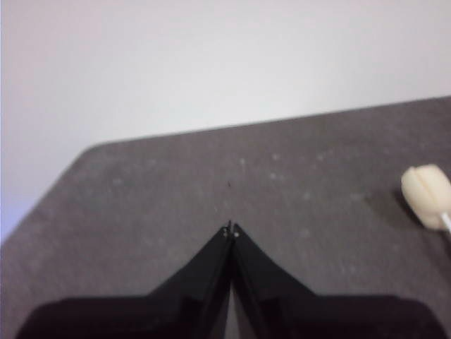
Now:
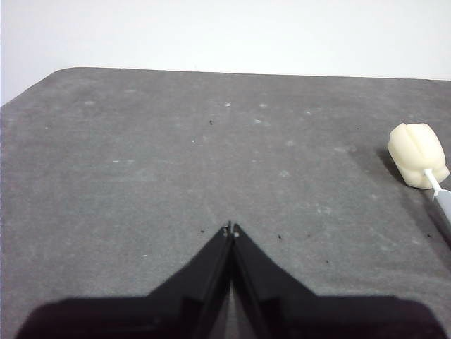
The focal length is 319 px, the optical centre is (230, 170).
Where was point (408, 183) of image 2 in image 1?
[426, 228]
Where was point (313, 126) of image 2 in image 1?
[327, 173]
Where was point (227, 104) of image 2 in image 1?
[242, 161]
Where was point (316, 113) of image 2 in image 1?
[327, 157]
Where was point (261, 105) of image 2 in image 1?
[273, 157]
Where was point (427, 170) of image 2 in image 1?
[442, 214]
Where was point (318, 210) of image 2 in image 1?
[343, 271]
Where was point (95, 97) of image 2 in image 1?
[122, 174]
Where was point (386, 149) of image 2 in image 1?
[401, 192]
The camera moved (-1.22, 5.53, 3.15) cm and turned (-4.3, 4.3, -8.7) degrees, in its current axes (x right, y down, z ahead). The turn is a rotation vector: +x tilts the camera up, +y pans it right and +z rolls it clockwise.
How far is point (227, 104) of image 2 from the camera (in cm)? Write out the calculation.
Same point in image 1: (242, 161)
Lens distortion: small
With the camera's turn undone = (242, 161) rotated by (4.3, -4.3, 8.7) degrees = (221, 137)
Shift in y = 137 − 104 = 33 px
Pixels from centre = 137 − 170 = -33 px
Depth = (focal length × move down − pixels from centre × move ahead) / shift = (319 × 5.53 − (-33) × 3.15) / 33 = (1764.07 − (-103.95)) / 33 = 1868.02 / 33 = 56.6 cm
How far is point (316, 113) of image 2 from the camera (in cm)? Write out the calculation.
Same point in image 1: (327, 157)
Lens distortion: small
With the camera's turn undone = (327, 157) rotated by (4.3, -4.3, 8.7) degrees = (304, 146)
Shift in y = 146 − 113 = 33 px
Pixels from centre = 146 − 170 = -24 px
Depth = (focal length × move down − pixels from centre × move ahead) / shift = (319 × 5.53 − (-24) × 3.15) / 33 = (1764.07 − (-75.6)) / 33 = 1839.67 / 33 = 55.7 cm
